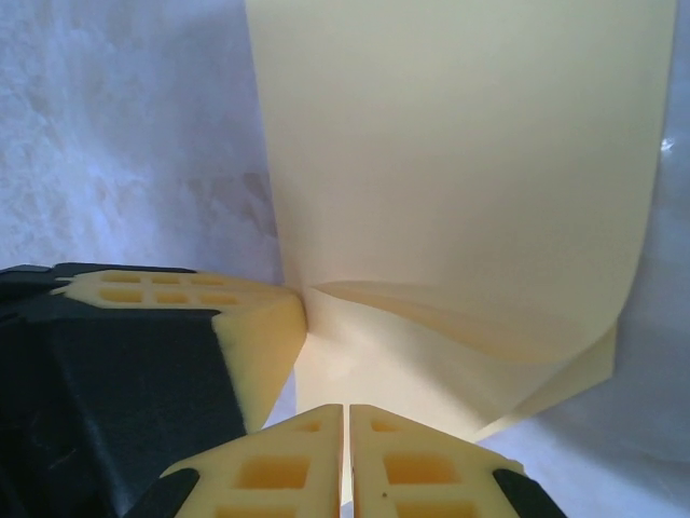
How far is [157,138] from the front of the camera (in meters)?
0.168

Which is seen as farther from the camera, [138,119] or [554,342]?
[138,119]

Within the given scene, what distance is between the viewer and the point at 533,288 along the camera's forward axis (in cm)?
8.6

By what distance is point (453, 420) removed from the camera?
107mm

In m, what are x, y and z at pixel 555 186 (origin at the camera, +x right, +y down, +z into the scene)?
(0.039, -0.015, 0.079)

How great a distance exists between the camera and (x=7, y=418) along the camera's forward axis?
0.077m

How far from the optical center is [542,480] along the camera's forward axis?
9.5cm

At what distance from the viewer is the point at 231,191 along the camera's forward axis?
5.70 inches

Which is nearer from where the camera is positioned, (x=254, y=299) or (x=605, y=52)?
(x=605, y=52)

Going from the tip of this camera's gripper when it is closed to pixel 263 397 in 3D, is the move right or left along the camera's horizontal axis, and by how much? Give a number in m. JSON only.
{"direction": "left", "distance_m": 0.021}

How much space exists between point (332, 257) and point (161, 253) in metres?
0.105

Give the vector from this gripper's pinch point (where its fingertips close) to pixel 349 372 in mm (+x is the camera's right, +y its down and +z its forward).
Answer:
(1, -2, 35)

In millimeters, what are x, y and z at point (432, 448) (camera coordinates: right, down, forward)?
(14, 30, 70)

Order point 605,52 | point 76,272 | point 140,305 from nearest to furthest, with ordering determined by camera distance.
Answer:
1. point 605,52
2. point 140,305
3. point 76,272

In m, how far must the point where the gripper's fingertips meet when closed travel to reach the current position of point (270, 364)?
0.027

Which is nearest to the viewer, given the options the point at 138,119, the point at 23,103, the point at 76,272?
the point at 76,272

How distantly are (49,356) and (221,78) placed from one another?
9.6 cm

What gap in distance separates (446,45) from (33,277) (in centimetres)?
11.2

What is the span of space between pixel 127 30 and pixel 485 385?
0.179m

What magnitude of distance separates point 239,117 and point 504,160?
0.085m

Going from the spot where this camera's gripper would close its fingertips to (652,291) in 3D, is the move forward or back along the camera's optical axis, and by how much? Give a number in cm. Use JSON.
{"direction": "back", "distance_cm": 2.0}

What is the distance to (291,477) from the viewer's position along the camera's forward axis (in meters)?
0.071

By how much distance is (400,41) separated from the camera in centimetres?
9.2

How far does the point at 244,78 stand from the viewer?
0.127 m

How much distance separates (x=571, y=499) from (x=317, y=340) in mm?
77

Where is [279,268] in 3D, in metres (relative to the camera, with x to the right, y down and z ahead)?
(-0.021, 0.001, 0.138)
